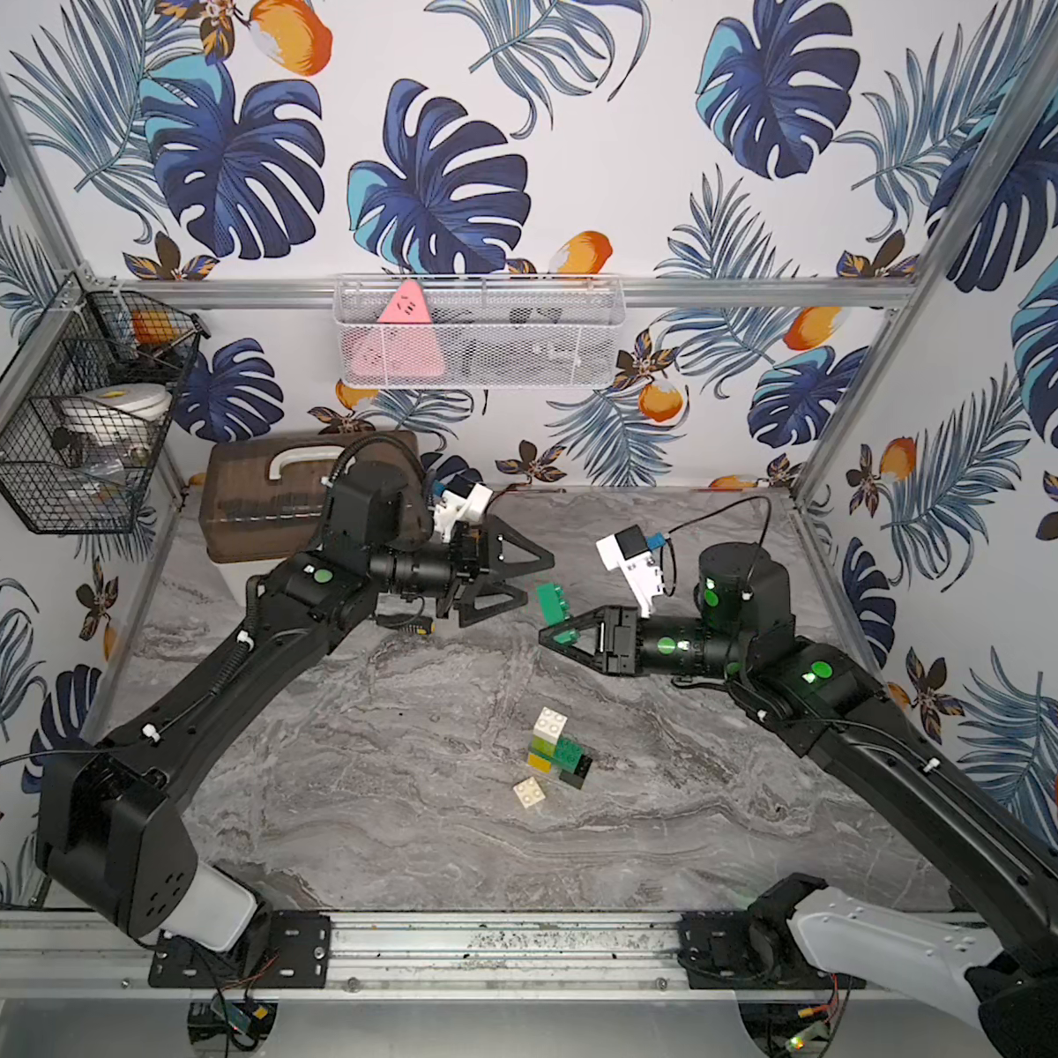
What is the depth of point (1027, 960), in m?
0.415
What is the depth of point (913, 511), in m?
0.967
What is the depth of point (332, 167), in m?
0.831
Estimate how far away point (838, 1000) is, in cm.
72.1
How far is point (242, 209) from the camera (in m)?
0.874
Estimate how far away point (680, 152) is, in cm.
82.3
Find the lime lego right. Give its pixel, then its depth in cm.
(568, 753), 85.4 cm
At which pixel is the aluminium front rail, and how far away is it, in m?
(376, 957), 0.771 m
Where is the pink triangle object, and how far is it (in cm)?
(403, 337), 93.4 cm
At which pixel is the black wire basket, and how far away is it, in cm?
(78, 428), 82.1 cm
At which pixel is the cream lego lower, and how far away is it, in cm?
(529, 793), 86.0 cm
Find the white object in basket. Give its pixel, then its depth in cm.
(128, 411), 81.3 cm
